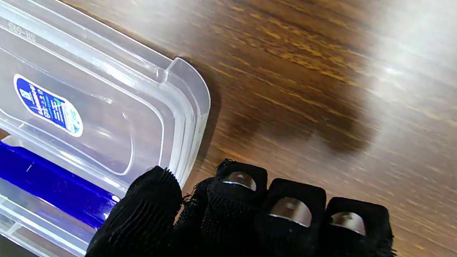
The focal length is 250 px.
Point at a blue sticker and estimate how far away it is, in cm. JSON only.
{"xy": [48, 106], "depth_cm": 17.0}
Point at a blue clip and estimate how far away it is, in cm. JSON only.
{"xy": [22, 167], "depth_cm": 21.4}
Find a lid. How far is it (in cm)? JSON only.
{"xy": [101, 103], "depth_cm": 14.9}
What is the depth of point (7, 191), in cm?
20.6
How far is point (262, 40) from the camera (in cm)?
10.0
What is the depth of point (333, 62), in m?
0.10
